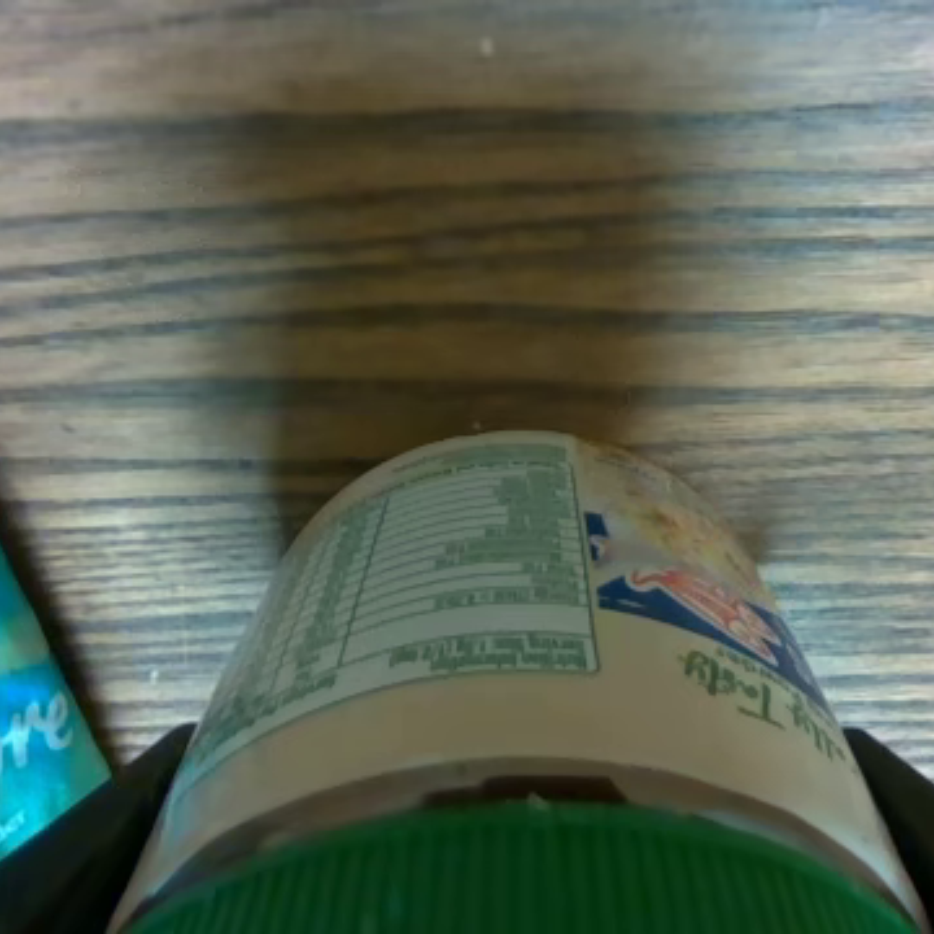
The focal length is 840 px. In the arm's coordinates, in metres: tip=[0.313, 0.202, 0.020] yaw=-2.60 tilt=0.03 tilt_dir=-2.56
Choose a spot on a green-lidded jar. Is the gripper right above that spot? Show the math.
Green-lidded jar: at (473, 623)
Going straight down, the gripper lands at: (533, 630)
Offset right in the image ≈ -0.005 m
Offset up in the image ≈ 0.028 m
Image right, in the arm's axes = (cos(yaw), sin(yaw)) = (cos(-2.60), sin(-2.60)) = (-0.857, -0.516)
Image up, in the arm's axes = (-sin(yaw), cos(yaw)) = (0.516, -0.857)
Move = offset right * image right + offset up * image up = -0.005 * (-0.857, -0.516) + 0.028 * (0.516, -0.857) = (0.019, -0.021) m
New position = tip + move = (0.313, 0.202) + (0.019, -0.021) = (0.332, 0.181) m
Length of the move = sqrt(0.019^2 + (-0.021)^2) = 0.028 m
Lined up (within 0.02 m)? 0.028 >= 0.02, so no
